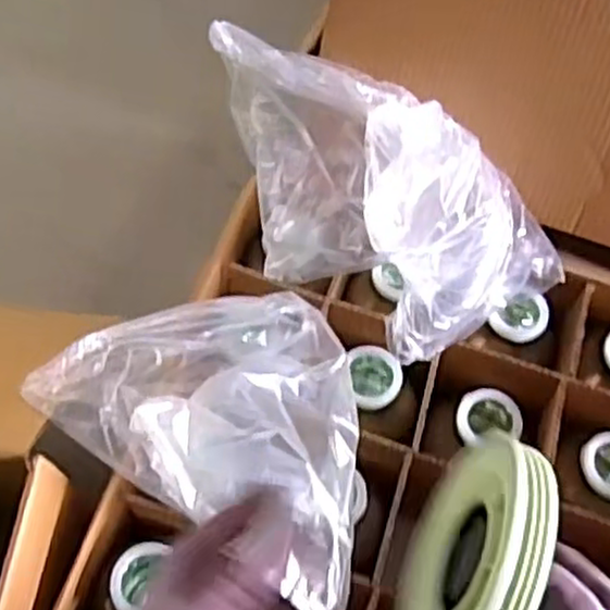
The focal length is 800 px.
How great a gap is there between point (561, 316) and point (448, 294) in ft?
0.618

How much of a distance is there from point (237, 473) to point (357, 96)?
1.230ft

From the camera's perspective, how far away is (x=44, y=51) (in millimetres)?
1193

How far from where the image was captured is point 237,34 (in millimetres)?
749

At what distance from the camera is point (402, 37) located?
2.485 feet

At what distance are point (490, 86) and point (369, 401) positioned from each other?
12.64 inches

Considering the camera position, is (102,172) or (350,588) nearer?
(350,588)

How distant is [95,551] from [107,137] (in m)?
0.690

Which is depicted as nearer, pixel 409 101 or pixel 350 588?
pixel 350 588

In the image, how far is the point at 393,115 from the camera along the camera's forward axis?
0.717m

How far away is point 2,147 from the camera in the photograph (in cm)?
111.1

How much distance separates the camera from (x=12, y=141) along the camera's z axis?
1123 mm

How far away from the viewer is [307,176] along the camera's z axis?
0.765 m

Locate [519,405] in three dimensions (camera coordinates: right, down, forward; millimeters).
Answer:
(192, 90, 714)

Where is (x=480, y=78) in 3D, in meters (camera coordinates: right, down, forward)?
(0.167, -0.215, 0.758)

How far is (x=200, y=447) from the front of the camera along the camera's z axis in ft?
1.849

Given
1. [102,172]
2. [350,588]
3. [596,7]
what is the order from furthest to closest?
[102,172] > [596,7] > [350,588]

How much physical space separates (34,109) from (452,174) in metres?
0.751

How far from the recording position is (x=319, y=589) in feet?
1.863

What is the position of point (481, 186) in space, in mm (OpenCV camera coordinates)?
(144, -97, 650)

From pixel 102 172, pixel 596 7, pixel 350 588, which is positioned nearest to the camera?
pixel 350 588

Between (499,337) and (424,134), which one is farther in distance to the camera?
(499,337)
